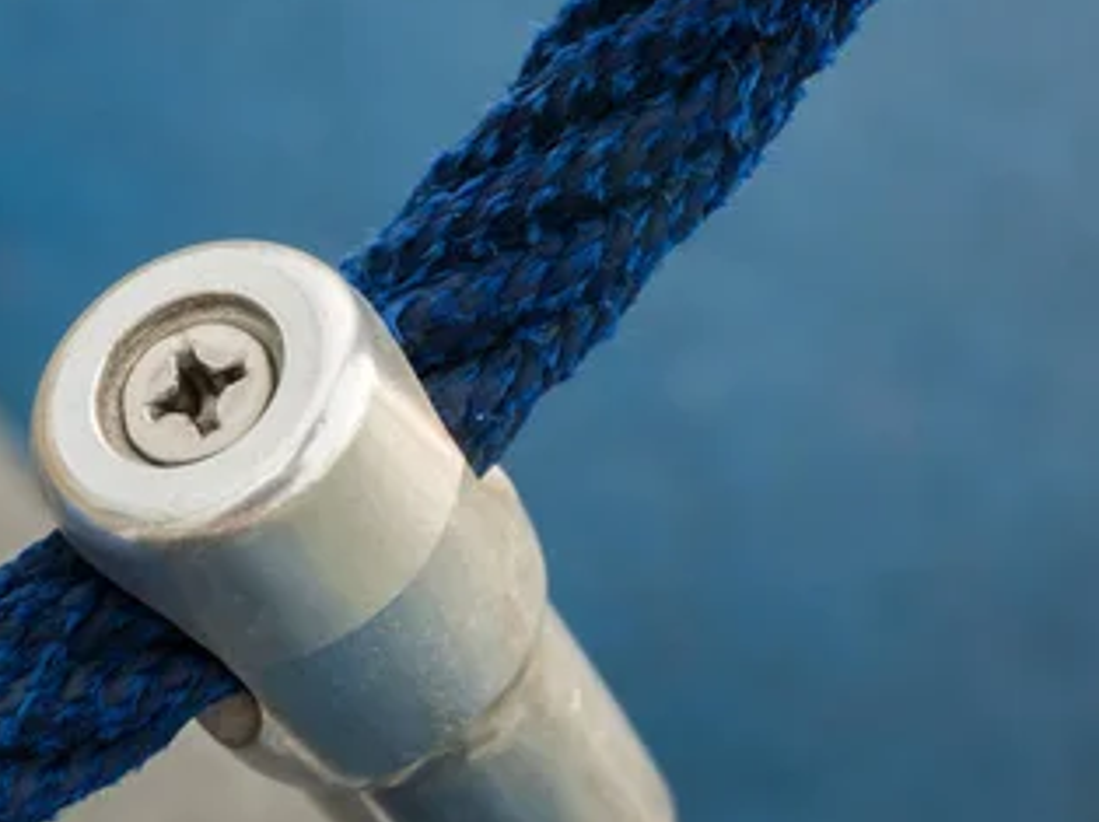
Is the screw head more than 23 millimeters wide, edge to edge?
no
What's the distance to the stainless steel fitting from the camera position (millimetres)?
It's roughly 216 millimeters from the lens.
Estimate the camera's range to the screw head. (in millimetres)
218 millimeters.
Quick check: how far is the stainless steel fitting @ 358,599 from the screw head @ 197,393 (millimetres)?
My estimate is 19 millimeters.
